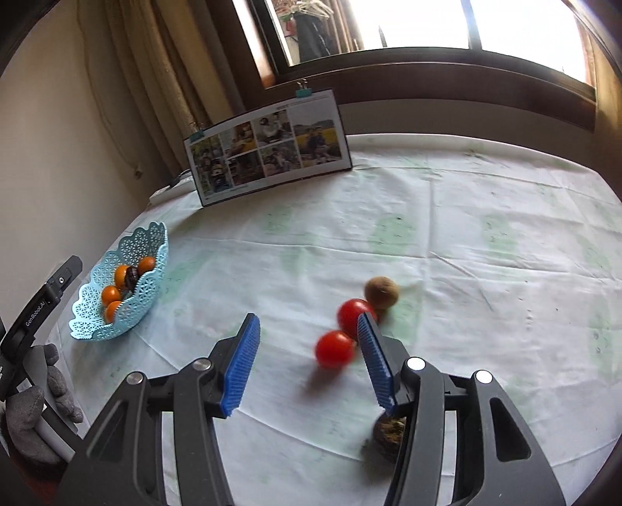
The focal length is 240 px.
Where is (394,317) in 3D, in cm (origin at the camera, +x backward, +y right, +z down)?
(-17.2, 6.6, 4.7)

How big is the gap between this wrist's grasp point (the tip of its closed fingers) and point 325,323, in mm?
60

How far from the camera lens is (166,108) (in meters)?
0.665

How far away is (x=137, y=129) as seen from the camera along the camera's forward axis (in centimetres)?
69.8

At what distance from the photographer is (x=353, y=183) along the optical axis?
33.4 cm

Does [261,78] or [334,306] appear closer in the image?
[334,306]

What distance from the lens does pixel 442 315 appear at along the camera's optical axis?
15.9 cm

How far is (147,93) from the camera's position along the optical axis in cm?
61.6

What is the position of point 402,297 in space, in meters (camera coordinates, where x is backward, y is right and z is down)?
(-0.183, 0.076, 0.034)

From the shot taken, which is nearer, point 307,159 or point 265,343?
point 265,343

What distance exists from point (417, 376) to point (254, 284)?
0.641ft

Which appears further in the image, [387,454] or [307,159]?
[307,159]

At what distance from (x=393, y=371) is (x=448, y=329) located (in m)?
0.107

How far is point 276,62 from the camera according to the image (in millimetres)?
677

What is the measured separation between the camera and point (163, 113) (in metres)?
0.679

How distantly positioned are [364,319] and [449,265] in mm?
127

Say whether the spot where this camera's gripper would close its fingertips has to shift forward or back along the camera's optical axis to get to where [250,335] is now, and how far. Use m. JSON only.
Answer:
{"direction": "back", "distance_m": 0.030}

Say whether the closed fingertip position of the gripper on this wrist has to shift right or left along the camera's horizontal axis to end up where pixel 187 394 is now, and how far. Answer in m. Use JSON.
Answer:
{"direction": "left", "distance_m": 0.039}

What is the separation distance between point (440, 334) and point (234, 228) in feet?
0.963

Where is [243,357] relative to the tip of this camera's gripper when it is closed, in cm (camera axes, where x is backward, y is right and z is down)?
(4.2, -2.8, 0.4)

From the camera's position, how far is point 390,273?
0.203m

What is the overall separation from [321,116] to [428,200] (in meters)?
0.217

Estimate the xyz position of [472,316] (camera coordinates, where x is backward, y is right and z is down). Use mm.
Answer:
(-148, 126, 46)

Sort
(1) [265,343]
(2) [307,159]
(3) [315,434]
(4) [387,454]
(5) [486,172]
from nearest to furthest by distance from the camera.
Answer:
(4) [387,454] → (3) [315,434] → (1) [265,343] → (5) [486,172] → (2) [307,159]

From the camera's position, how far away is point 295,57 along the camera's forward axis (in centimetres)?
70.0

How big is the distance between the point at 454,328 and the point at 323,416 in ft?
0.369

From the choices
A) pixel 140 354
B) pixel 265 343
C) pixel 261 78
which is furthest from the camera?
pixel 261 78
